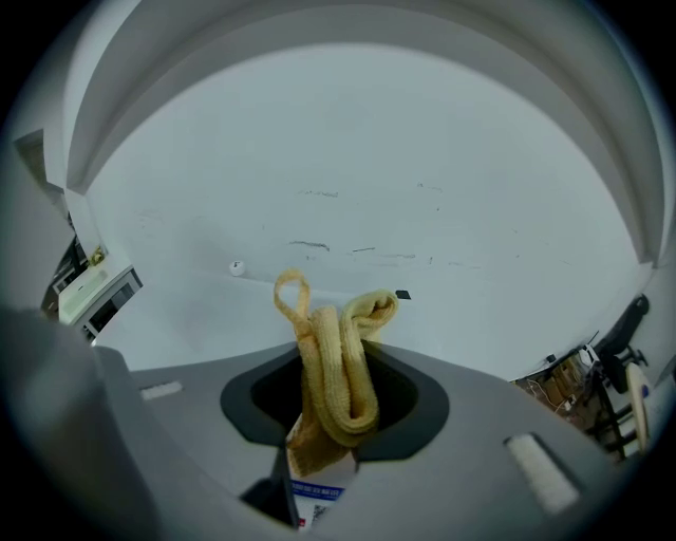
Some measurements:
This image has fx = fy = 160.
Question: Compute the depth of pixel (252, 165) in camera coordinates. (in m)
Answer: Pixel (252, 165) sits about 0.234 m away.

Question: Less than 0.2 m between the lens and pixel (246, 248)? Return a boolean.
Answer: false

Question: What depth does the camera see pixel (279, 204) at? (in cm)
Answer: Around 27.0 cm.

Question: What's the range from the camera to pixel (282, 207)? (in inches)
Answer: I'd say 10.7 in.

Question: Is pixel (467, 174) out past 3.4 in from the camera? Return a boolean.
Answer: true

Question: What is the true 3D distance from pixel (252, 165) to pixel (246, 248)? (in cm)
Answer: 18.0 cm

